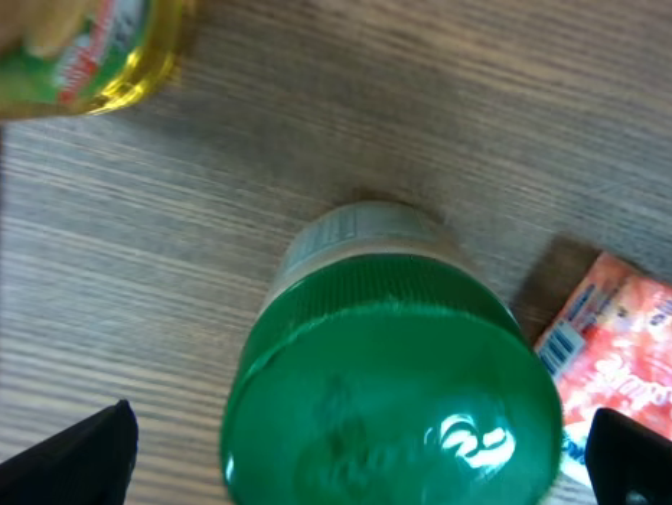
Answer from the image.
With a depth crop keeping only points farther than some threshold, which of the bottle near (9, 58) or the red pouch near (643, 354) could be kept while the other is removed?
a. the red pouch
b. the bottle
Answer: a
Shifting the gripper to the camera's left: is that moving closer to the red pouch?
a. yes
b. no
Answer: b
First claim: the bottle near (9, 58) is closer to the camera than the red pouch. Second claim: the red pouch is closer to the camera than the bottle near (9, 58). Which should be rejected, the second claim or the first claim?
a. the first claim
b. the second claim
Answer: b
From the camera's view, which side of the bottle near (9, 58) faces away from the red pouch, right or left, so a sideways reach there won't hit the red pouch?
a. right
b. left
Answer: b
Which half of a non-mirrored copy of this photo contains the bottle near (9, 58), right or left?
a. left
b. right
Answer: a
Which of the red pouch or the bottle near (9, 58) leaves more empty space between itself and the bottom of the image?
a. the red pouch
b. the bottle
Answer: b
